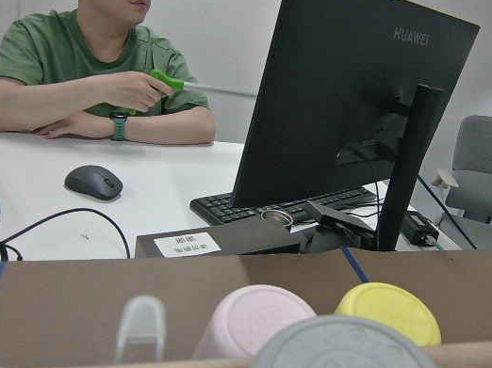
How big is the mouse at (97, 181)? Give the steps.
True size ≈ 9.8 cm
Opposite edges: (69, 172), (121, 189)
Size in pixels = √((121 - 69)² + (189 - 172)²) = 55 px
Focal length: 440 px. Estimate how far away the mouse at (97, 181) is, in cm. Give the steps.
Distance = focal length · true size / size in pixels = 440 · 9.8 / 55 = 78.4 cm
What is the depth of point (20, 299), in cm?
39.8
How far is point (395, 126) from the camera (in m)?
0.751
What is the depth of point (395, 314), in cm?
23.9
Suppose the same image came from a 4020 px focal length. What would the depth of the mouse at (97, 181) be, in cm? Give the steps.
Distance = focal length · true size / size in pixels = 4020 · 9.8 / 55 = 716.3 cm
